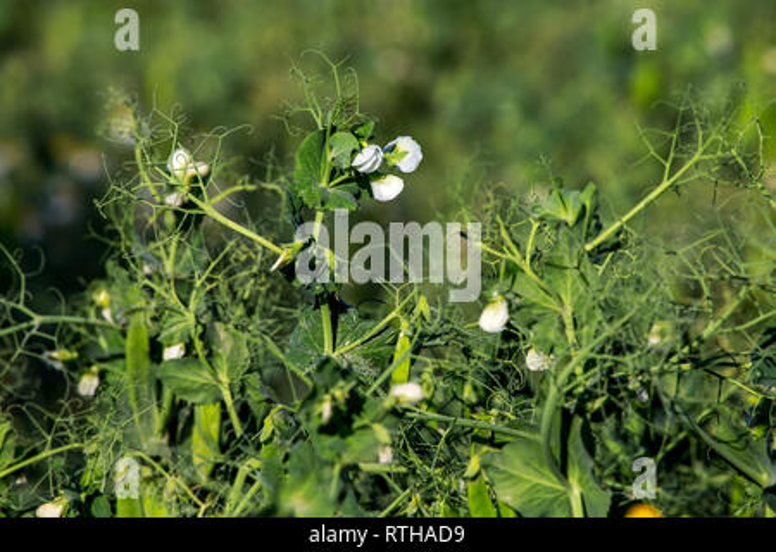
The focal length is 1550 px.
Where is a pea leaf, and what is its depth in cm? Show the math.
Location: (526, 480)
Opposite edges: (499, 452), (563, 516)
Apparent size = sqrt((563 - 499)^2 + (516 - 452)^2) = 91 px
True size: about 4.3 cm
Distance from the camera = focal length * true size / apparent size = 1550 * 4.3 / 91 = 73.2 cm
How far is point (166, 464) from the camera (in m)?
0.845
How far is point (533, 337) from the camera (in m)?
0.768
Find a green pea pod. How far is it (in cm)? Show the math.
Location: (140, 378)
Opposite edges: (135, 314), (145, 444)
Apparent size = sqrt((145 - 135)^2 + (444 - 314)^2) = 130 px
True size: about 7.4 cm
Distance from the camera = focal length * true size / apparent size = 1550 * 7.4 / 130 = 88.2 cm
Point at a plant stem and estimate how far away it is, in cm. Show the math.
Location: (326, 297)
Opposite edges: (316, 211), (330, 356)
Apparent size = sqrt((330 - 316)^2 + (356 - 211)^2) = 146 px
True size: about 7.5 cm
Distance from the camera = focal length * true size / apparent size = 1550 * 7.5 / 146 = 79.6 cm
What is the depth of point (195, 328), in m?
0.839
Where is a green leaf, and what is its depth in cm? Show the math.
Location: (345, 335)
Opposite edges: (292, 337), (392, 347)
Apparent size = sqrt((392 - 292)^2 + (347 - 337)^2) = 100 px
True size: about 5.3 cm
Distance from the camera = focal length * true size / apparent size = 1550 * 5.3 / 100 = 82.2 cm
